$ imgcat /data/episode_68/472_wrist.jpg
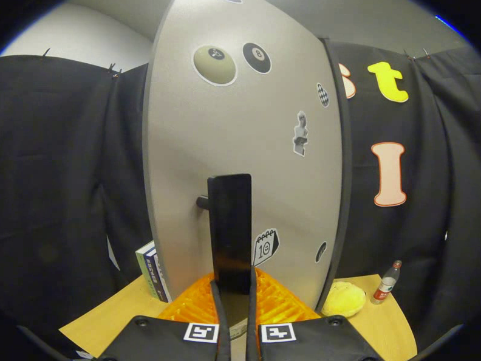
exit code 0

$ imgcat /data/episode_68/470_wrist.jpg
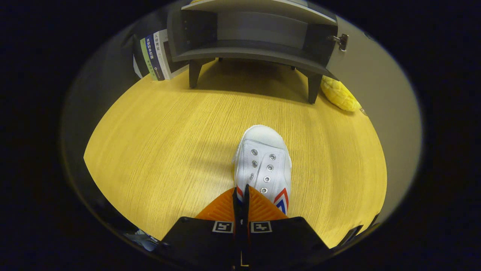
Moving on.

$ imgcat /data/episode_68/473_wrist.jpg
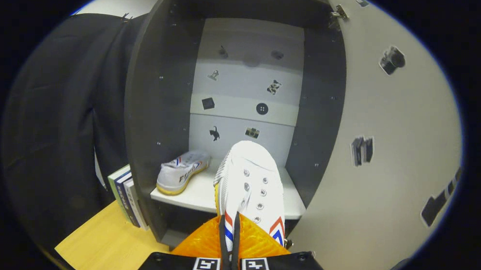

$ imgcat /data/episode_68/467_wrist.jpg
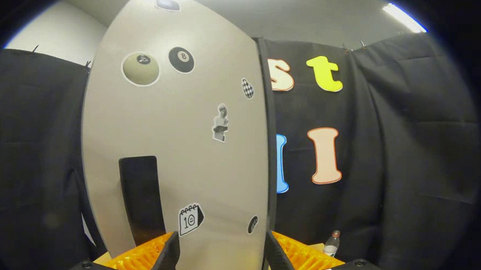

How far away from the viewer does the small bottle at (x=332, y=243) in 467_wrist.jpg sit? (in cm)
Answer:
Estimated at 48.3 centimetres.
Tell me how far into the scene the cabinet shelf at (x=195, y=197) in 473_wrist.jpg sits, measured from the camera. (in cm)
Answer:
29.7 centimetres.
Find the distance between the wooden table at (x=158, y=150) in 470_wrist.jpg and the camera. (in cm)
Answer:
Its depth is about 19.8 centimetres.
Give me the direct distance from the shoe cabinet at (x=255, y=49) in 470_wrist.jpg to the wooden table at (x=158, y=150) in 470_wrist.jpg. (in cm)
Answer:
Around 30.7 centimetres.
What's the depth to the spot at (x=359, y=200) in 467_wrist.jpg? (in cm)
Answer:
Around 69.8 centimetres.
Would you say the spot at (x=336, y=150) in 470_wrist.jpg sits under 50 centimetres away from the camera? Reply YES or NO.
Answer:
YES.
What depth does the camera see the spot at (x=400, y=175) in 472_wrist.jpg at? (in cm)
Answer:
62.8 centimetres or so.
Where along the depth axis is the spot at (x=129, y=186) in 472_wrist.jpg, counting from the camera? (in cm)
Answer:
It's 86.8 centimetres away.
